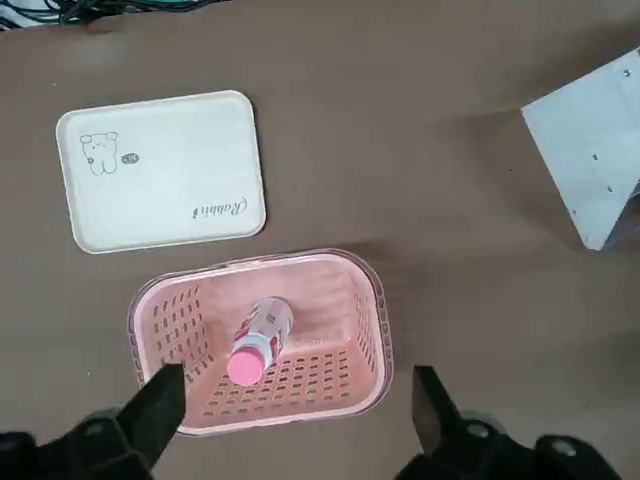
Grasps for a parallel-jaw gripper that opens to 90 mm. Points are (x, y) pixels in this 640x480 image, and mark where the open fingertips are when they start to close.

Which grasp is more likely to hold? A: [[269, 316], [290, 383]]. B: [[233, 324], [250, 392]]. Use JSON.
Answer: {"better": "B", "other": "misses"}

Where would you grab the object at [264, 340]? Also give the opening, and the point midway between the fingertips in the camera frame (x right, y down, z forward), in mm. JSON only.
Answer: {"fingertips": [[215, 354], [288, 348]], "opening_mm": 85, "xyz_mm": [-81, 122, 445]}

